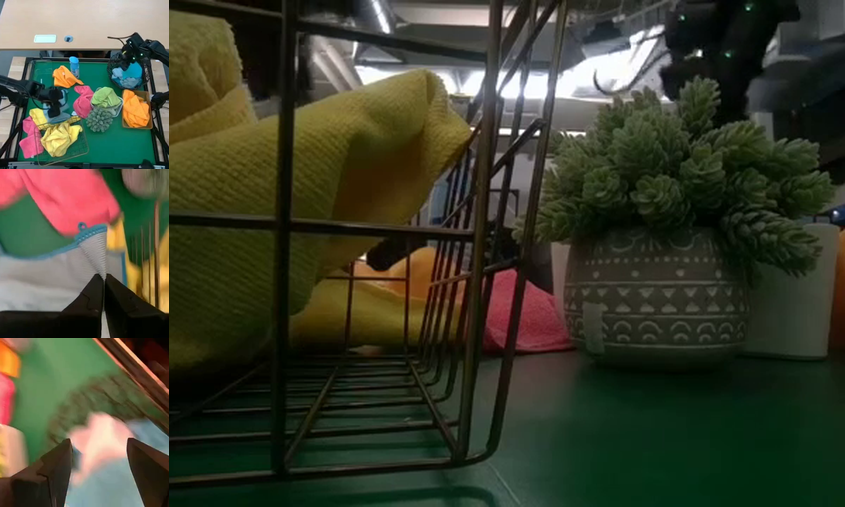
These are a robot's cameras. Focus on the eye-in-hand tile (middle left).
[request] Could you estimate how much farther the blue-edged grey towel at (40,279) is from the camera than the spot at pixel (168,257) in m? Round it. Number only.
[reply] 0.04
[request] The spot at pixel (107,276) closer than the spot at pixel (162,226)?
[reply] Yes
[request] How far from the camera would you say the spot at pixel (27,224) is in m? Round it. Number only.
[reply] 0.26
